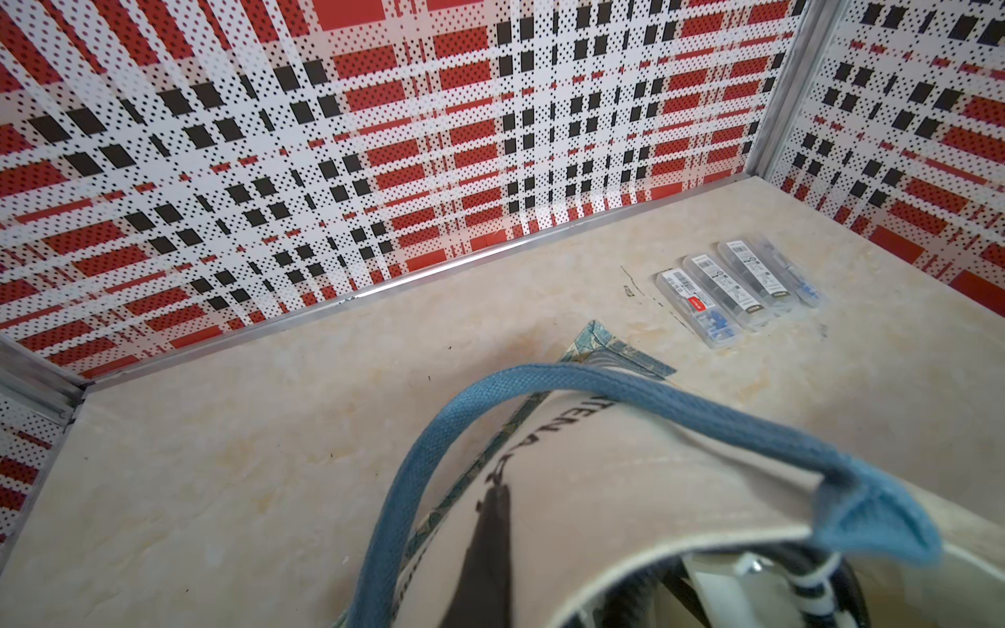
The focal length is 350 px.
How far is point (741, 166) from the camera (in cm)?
72.4
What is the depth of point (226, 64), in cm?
36.9
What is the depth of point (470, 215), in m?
0.598
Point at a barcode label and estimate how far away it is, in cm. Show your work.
Pixel: (738, 293)
Opposite edges: (697, 256), (756, 310)
Apparent span = √((756 - 697)² + (310 - 256)²) = 80 px
True span ≈ 10.7 cm
Depth = focal length · true span / apparent span = 350 · 10.7 / 80 = 46.8 cm
